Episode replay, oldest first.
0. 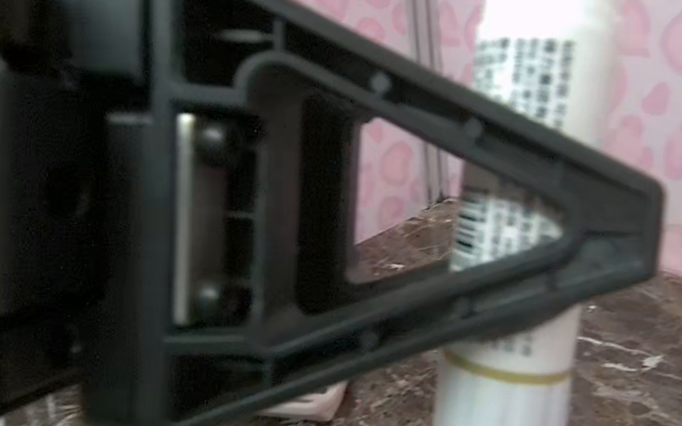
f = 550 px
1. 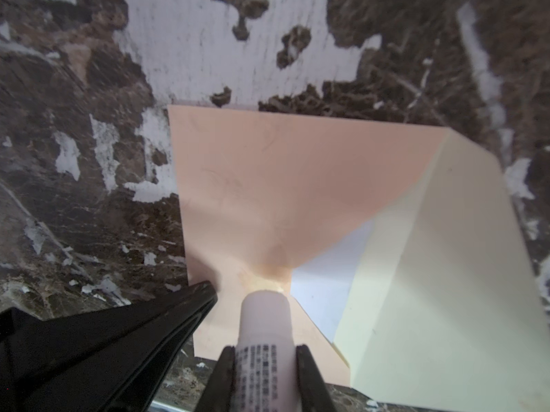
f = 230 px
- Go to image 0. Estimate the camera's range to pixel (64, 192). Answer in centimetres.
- 8.2cm
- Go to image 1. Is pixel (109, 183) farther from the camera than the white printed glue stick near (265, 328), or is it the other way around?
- pixel (109, 183)
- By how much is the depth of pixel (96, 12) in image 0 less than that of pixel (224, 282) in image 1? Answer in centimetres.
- 5.4cm
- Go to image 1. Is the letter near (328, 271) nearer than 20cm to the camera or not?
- yes
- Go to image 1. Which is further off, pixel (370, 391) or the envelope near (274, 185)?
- pixel (370, 391)
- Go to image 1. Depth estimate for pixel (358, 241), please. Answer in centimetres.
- 11.4cm
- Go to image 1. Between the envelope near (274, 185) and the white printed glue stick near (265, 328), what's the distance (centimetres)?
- 5.6cm
